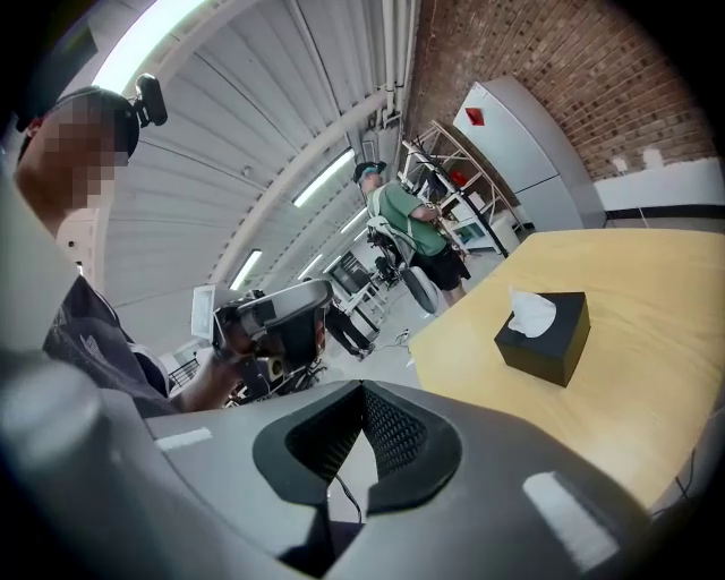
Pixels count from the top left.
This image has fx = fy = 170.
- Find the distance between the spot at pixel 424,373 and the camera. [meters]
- Its depth is about 0.394 meters.
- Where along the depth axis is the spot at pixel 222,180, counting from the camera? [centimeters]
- The spot at pixel 222,180 sits about 139.4 centimeters away.
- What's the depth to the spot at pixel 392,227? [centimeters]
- Close to 109.0 centimeters.
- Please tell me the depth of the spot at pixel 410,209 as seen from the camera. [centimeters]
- The depth is 98.9 centimeters.
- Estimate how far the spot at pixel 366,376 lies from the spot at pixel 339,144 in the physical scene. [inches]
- I'd say 140.1 inches.
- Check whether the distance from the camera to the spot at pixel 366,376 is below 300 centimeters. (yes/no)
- Yes.
